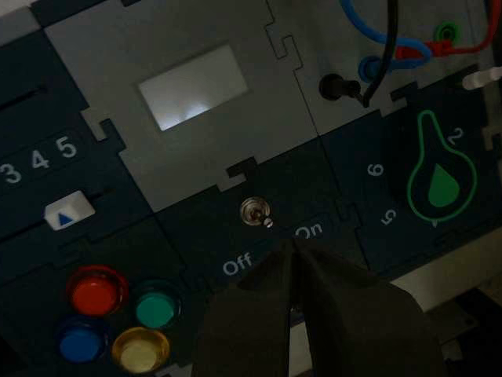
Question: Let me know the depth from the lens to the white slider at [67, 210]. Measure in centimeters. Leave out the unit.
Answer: 15.8

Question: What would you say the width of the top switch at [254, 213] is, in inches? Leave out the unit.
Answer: 0.7

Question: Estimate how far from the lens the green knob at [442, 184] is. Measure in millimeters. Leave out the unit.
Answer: 178

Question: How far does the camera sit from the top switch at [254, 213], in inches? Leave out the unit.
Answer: 7.3

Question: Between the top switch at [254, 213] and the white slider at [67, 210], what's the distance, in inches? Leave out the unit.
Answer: 3.6

